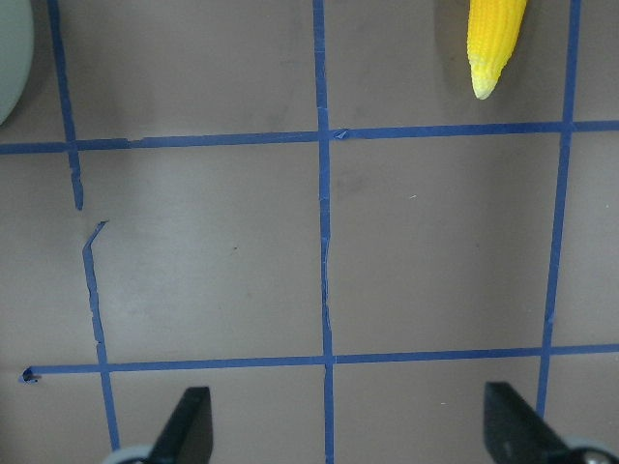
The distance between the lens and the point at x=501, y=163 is 17.5 in.
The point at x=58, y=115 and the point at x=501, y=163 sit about 17.0 in from each other.
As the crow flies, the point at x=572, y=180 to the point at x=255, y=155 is 12.5 in.
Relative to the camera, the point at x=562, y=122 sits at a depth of 17.1 in.
